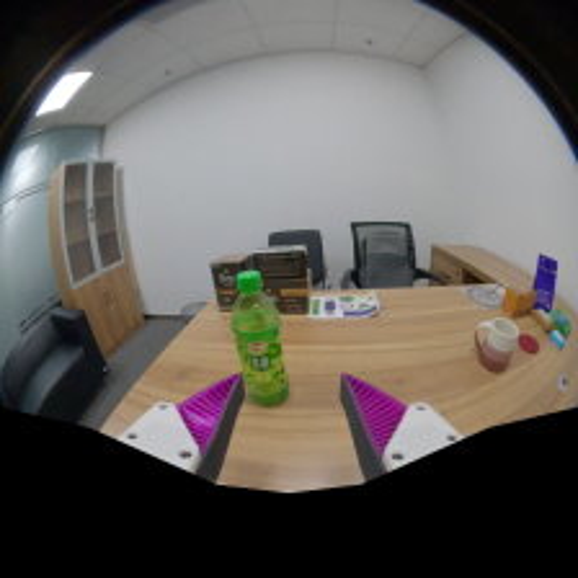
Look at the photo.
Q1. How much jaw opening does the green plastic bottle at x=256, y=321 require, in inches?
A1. 2.0 inches, roughly.

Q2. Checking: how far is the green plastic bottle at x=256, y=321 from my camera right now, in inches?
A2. Around 10.1 inches.

